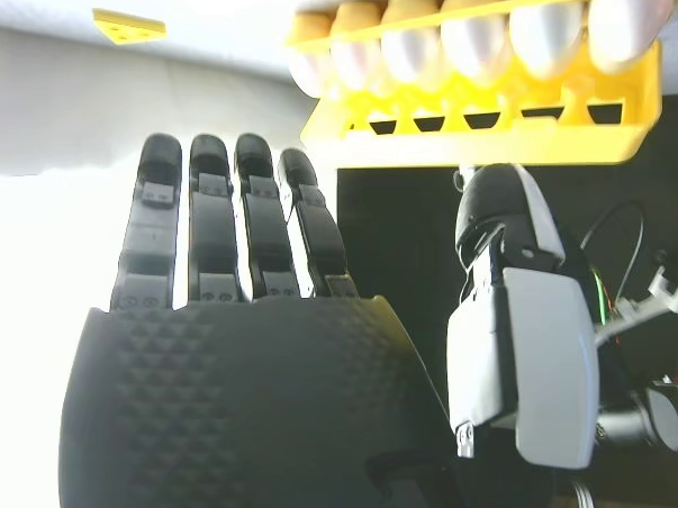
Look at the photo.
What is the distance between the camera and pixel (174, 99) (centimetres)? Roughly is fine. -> 42 centimetres from the camera.
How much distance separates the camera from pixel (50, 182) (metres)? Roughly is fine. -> Maybe 0.34 metres.
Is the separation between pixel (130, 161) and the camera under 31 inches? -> yes
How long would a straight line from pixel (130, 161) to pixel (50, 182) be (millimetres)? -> ~77 millimetres
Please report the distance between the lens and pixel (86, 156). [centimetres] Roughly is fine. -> About 36 centimetres.
